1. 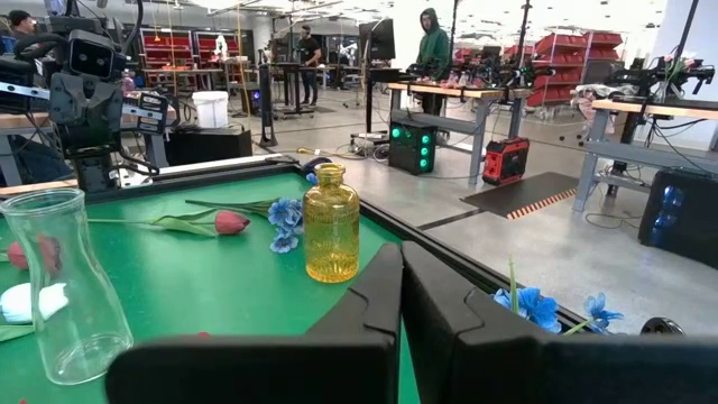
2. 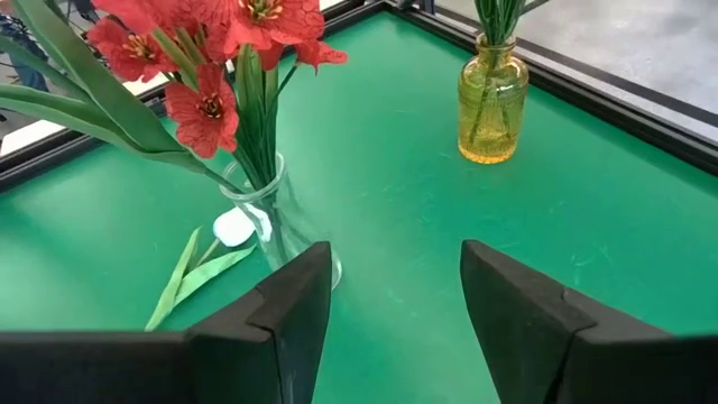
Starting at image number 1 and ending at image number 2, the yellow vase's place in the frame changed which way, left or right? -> right
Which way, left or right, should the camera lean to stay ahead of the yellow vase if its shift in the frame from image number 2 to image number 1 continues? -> left
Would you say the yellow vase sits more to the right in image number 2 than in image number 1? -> yes
